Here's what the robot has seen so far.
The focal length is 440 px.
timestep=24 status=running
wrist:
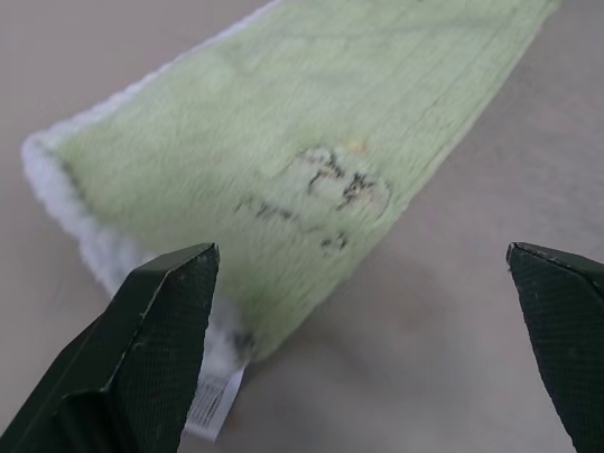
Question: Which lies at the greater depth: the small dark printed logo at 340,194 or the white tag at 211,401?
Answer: the small dark printed logo

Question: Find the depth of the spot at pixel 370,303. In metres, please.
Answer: approx. 0.140 m

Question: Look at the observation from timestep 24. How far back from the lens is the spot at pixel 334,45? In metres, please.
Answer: approx. 0.194 m

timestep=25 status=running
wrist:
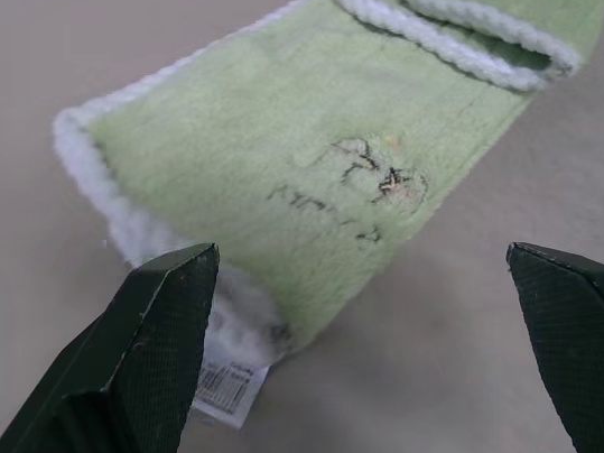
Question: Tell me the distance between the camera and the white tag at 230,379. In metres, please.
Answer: approx. 0.119 m

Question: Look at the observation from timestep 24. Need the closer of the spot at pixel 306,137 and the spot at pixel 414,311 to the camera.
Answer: the spot at pixel 414,311

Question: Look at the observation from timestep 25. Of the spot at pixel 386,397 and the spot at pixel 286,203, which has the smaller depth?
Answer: the spot at pixel 386,397

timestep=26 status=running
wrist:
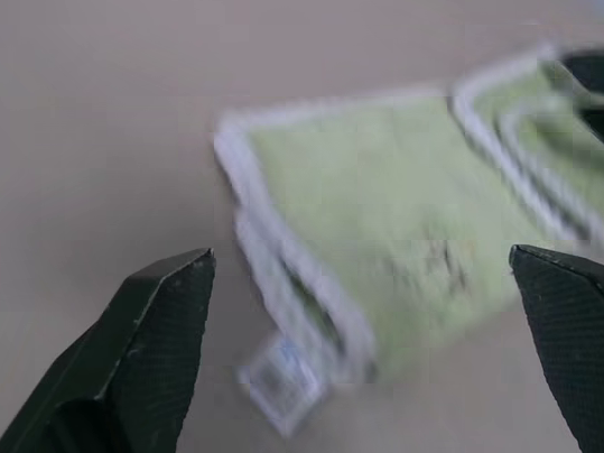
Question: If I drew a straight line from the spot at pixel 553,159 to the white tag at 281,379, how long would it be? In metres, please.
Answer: approx. 0.201 m

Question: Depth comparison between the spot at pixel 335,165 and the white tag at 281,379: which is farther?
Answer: the spot at pixel 335,165

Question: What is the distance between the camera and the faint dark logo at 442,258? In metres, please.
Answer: approx. 0.189 m

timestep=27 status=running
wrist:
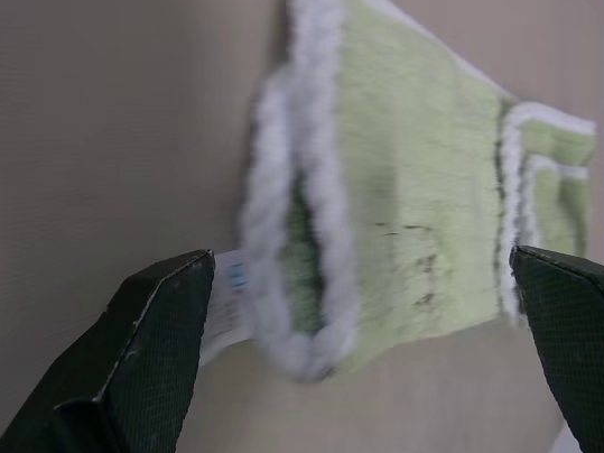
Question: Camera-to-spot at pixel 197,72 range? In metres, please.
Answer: approx. 0.105 m

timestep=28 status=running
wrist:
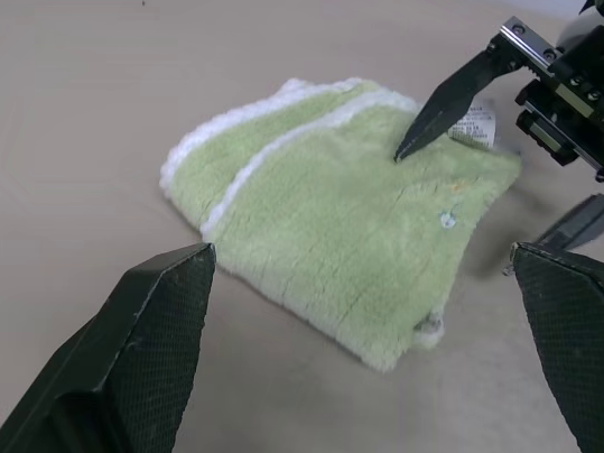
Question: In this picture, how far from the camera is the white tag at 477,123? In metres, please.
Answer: approx. 0.224 m

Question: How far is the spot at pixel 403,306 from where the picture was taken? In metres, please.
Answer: approx. 0.164 m

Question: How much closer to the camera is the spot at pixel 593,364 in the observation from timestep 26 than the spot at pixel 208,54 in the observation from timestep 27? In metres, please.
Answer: 0.038 m

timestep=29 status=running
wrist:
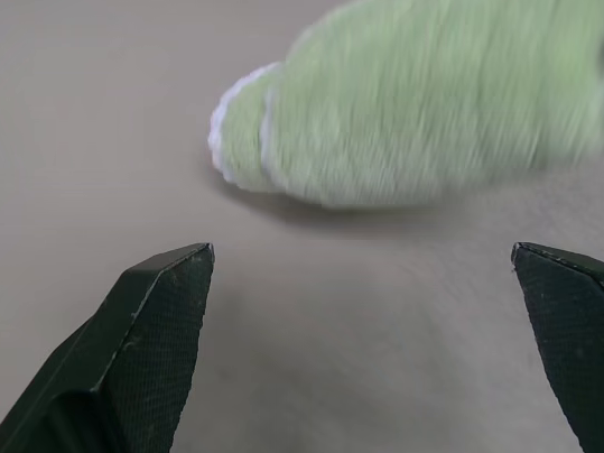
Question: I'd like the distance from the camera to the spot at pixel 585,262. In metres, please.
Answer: approx. 0.080 m

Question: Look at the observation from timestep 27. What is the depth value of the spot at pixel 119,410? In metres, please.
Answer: approx. 0.060 m

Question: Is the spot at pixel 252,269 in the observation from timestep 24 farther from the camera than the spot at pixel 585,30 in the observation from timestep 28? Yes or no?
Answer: no

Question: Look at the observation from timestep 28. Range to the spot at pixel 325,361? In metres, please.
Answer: approx. 0.157 m

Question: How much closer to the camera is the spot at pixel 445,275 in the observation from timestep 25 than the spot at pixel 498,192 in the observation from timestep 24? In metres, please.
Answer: 0.027 m

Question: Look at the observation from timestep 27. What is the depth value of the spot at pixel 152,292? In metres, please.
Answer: approx. 0.072 m

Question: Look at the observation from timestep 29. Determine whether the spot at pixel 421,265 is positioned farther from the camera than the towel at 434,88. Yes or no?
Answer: yes

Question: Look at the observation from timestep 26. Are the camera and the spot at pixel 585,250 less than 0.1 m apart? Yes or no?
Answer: no

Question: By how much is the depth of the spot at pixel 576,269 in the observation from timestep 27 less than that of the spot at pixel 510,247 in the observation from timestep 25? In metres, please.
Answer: 0.027 m

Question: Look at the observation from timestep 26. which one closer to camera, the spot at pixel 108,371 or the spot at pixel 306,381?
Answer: the spot at pixel 108,371

